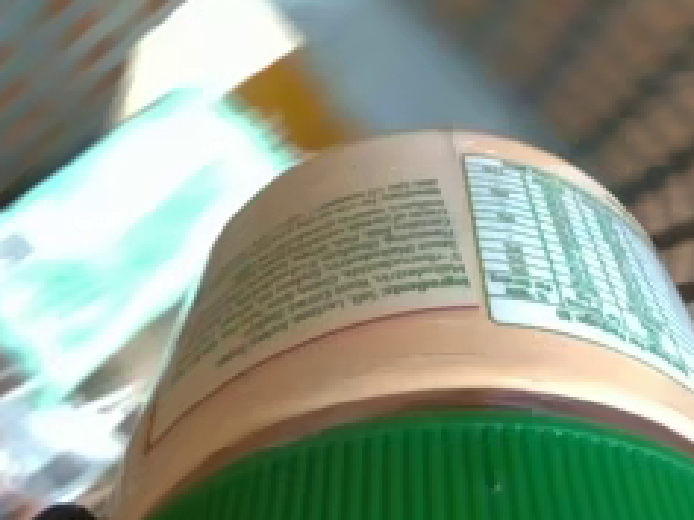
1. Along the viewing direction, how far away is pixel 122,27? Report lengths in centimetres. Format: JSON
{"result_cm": 38.8}
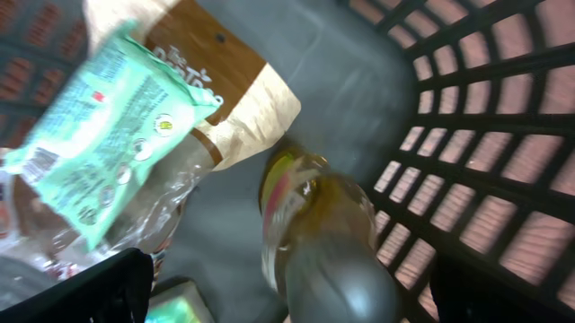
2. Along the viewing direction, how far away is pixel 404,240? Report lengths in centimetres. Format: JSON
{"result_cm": 17.2}
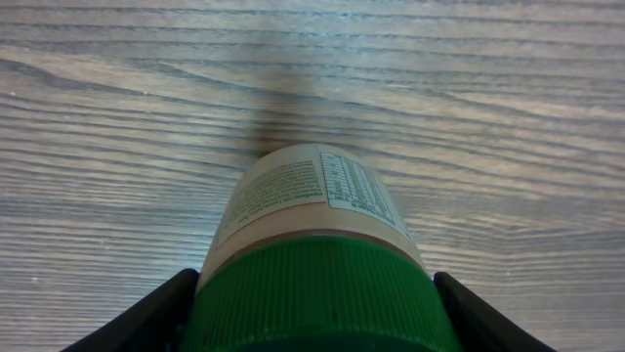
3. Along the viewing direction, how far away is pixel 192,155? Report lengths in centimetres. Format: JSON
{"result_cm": 16.1}
